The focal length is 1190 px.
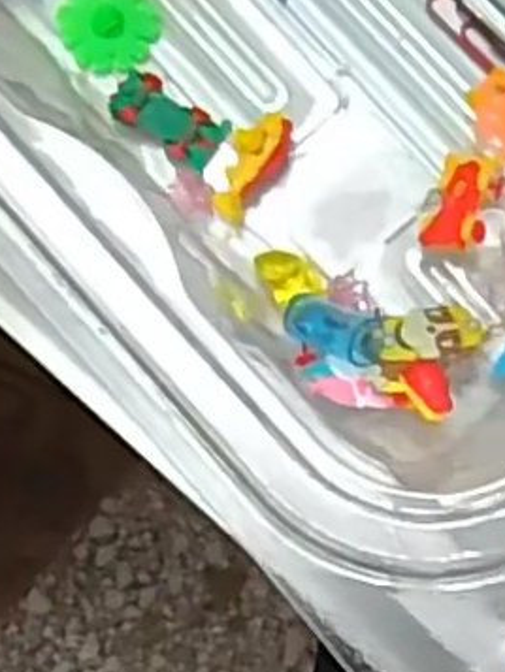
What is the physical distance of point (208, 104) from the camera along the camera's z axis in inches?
13.97

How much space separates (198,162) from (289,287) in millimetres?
46

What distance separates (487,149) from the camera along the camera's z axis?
342 millimetres

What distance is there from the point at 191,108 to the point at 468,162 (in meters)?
0.082

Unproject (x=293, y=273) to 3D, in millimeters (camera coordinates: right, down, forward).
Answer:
(12, -18, 343)

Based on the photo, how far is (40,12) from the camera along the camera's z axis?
14.56 inches

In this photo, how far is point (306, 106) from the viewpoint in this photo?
13.87 inches

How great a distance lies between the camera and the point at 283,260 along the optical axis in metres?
0.339

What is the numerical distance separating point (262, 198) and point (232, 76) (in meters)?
0.037

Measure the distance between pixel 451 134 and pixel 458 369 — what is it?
70mm

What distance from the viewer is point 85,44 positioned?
36.1 cm

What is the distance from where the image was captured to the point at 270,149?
343mm

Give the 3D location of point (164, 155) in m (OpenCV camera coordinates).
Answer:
(-0.025, -0.053, 0.351)

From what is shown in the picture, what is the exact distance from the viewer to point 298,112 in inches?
13.88

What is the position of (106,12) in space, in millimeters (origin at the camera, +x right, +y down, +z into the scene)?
(-43, -96, 362)

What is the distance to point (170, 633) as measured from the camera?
1.023 m
